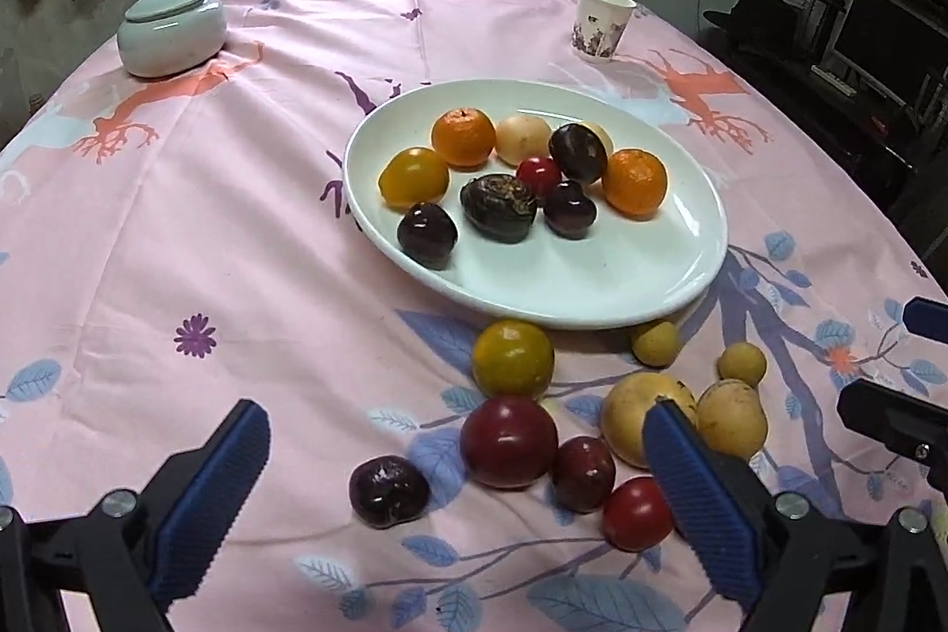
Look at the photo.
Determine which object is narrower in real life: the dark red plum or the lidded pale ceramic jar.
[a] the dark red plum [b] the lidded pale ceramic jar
[a]
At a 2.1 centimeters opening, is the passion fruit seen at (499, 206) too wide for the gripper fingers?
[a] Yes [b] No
[a]
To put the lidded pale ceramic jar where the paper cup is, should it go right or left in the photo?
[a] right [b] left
[a]
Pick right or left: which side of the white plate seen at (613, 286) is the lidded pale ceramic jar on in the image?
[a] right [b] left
[b]
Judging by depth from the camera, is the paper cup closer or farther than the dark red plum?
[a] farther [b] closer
[a]
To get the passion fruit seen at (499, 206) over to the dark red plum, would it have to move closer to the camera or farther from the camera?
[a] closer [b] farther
[a]
